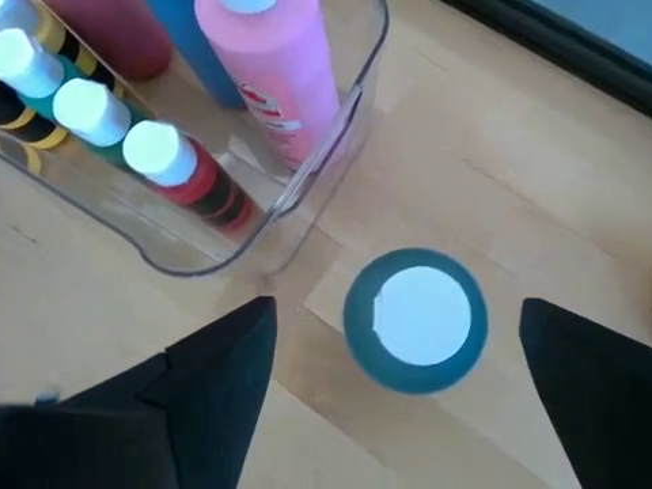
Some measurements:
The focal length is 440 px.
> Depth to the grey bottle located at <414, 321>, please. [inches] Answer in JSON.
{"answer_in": 4.8}
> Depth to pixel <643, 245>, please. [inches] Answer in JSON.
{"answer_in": 10.6}
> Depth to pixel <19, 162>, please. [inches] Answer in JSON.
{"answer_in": 13.1}
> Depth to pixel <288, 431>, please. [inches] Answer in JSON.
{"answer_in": 10.8}
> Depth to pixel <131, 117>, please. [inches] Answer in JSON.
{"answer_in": 9.4}
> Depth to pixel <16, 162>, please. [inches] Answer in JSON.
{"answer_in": 13.1}
